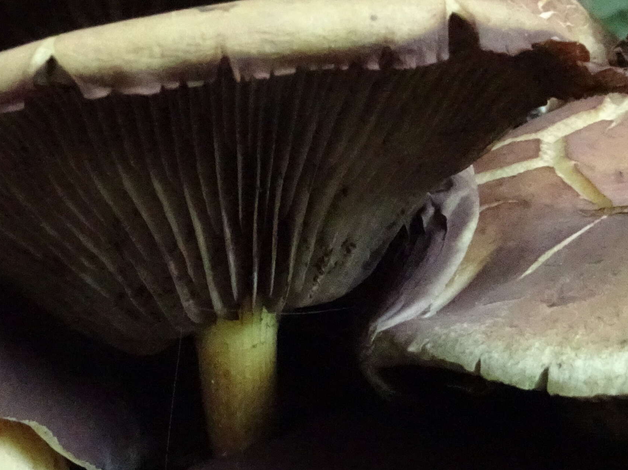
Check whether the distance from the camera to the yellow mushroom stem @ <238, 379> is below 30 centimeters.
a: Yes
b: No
a
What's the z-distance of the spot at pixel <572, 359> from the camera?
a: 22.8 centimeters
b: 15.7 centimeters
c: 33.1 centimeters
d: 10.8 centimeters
d
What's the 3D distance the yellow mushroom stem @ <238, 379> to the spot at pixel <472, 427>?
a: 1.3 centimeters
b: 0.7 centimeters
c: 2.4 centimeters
c
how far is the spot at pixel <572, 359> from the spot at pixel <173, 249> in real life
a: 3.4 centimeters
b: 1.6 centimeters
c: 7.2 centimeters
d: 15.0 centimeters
a
